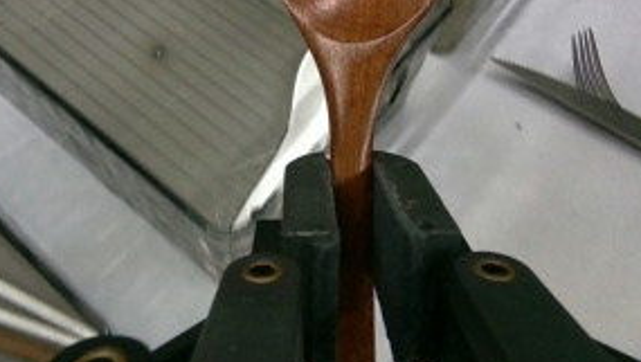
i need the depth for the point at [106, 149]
17.3 centimetres
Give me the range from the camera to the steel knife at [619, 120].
28.8 centimetres
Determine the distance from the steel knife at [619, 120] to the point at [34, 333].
32.3 centimetres
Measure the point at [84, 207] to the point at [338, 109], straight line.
18.9 centimetres
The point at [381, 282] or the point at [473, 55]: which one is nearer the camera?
the point at [381, 282]
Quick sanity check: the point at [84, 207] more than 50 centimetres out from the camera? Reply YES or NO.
NO
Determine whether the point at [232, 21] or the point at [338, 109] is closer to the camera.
the point at [338, 109]
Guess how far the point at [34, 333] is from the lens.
20.2 centimetres
